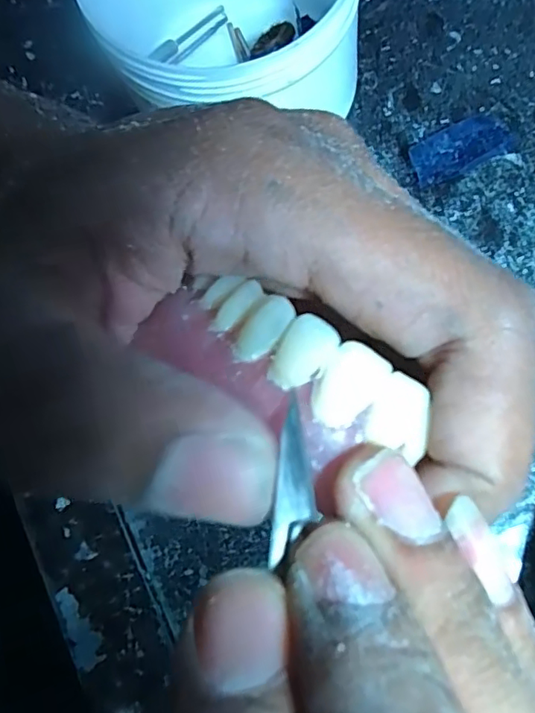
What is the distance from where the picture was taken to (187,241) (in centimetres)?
8.4

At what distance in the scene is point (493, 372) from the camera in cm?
7.4

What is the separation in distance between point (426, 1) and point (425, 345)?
0.223 metres

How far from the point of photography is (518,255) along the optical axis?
202 millimetres

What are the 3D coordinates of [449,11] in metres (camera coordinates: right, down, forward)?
(0.079, -0.149, 0.232)

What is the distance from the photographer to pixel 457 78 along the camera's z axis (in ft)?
0.738

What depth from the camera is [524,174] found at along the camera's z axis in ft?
0.688

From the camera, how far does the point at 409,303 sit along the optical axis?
77 mm

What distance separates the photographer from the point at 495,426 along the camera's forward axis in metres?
0.076

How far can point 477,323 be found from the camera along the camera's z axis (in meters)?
0.073

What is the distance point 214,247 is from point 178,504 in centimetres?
3.7

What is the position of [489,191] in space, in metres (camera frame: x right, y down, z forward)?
(0.088, -0.065, 0.210)

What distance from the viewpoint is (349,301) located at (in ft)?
0.265

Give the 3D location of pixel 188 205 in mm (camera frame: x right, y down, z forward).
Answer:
(-11, -22, 81)
